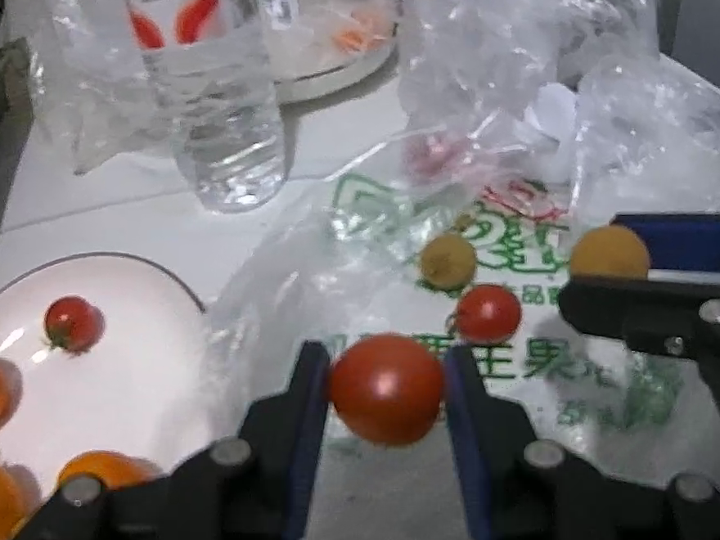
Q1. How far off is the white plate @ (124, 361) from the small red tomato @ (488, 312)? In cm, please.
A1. Looks like 17 centimeters.

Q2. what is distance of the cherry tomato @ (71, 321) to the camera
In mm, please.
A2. Approximately 206 millimeters.

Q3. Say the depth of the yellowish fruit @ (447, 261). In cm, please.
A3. Somewhere near 23 centimeters.

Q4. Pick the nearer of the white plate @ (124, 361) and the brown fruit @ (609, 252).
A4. It's the brown fruit.

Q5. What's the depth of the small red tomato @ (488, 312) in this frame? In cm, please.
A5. Roughly 20 centimeters.

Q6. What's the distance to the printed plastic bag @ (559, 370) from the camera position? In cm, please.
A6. About 20 centimeters from the camera.

